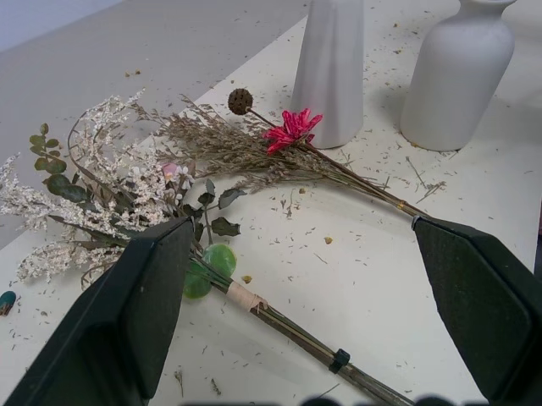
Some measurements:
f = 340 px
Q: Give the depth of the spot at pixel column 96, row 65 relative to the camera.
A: Approximately 469 mm.
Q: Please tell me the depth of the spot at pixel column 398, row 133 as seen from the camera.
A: Close to 352 mm.
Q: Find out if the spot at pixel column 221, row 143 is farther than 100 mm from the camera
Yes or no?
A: yes
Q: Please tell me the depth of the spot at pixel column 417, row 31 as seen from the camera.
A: 491 mm from the camera.
